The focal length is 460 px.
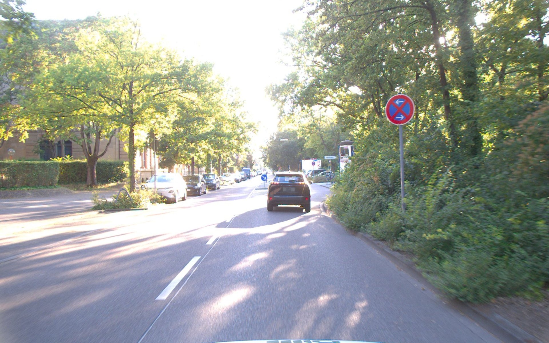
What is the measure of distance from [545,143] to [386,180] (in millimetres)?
7180

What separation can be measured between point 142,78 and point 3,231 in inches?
502

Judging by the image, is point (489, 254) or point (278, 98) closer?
point (489, 254)

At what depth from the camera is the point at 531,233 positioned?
577 centimetres

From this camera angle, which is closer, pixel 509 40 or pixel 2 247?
pixel 509 40

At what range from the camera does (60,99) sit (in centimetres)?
2117

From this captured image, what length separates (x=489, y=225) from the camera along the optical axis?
6.30m

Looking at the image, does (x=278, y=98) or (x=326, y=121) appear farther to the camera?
(x=326, y=121)

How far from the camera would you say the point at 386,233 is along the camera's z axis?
9511 mm

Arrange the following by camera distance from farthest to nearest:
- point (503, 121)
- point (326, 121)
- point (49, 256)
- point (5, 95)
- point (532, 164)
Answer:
point (326, 121) → point (5, 95) → point (49, 256) → point (503, 121) → point (532, 164)

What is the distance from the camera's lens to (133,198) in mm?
20538

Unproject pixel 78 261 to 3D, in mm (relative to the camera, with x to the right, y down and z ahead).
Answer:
(-3580, 1575, 8258)

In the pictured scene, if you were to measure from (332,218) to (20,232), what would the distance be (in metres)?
9.39

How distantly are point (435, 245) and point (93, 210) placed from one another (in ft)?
50.0

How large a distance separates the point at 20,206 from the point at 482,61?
1996 cm

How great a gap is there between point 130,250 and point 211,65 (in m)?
14.0

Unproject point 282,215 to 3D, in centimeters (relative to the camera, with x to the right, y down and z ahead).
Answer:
(13, 160, 1637)

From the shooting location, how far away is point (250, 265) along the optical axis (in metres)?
7.57

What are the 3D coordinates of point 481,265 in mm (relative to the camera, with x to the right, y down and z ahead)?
(2329, 1067, 5324)

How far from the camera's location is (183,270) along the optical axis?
7.14 meters

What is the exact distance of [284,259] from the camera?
8.19 metres

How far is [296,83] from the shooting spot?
30615mm

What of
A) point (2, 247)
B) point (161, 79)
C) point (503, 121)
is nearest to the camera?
point (503, 121)
